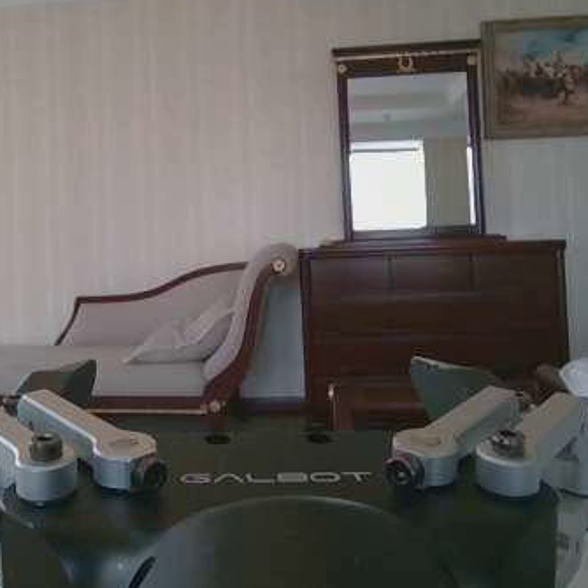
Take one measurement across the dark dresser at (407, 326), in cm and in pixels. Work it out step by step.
True size ≈ 111.9 cm
Edge pixels: (304, 333), (565, 317)
Size in pixels = √((565 - 304)² + (333 - 317)²) = 261 px
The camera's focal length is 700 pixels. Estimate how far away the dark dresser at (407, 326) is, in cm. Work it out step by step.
Depth = focal length × true size / size in pixels = 700 × 111.9 / 261 = 300.1 cm
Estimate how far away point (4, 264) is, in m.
3.684
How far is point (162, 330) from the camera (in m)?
3.090
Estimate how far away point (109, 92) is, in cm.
366.3
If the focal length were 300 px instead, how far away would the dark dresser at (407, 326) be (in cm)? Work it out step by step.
Depth = focal length × true size / size in pixels = 300 × 111.9 / 261 = 128.6 cm
